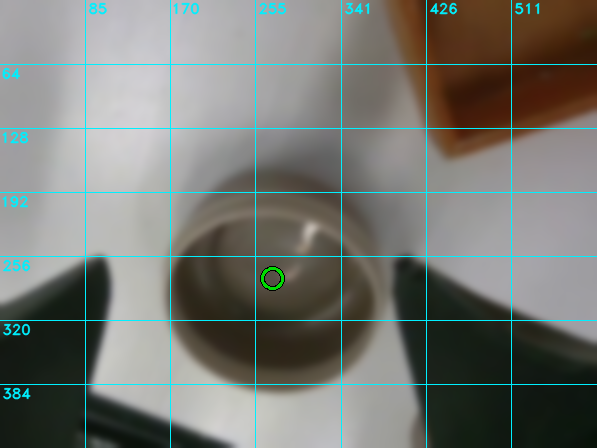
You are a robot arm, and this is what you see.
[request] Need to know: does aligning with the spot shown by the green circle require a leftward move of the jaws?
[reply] No
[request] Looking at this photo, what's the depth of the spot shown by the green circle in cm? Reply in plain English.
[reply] About 30.0 cm from the camera.
